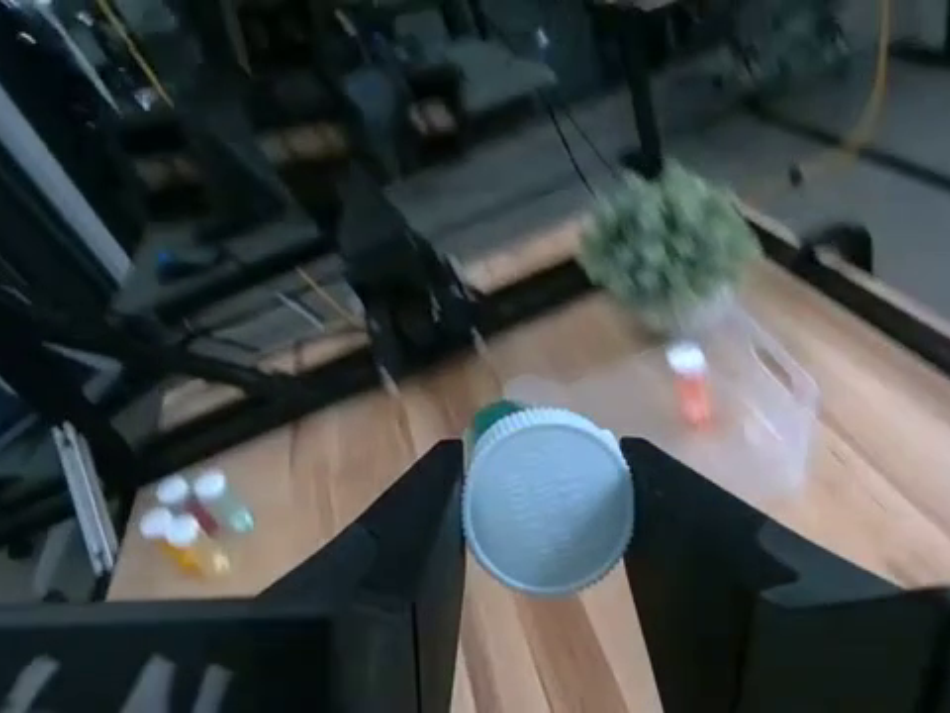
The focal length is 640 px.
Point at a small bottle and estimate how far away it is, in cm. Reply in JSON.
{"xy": [212, 496], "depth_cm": 56.1}
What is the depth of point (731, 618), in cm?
6.4
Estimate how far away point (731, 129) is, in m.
2.905
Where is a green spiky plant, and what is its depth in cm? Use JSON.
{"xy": [669, 246], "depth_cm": 53.4}
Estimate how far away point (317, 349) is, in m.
0.792
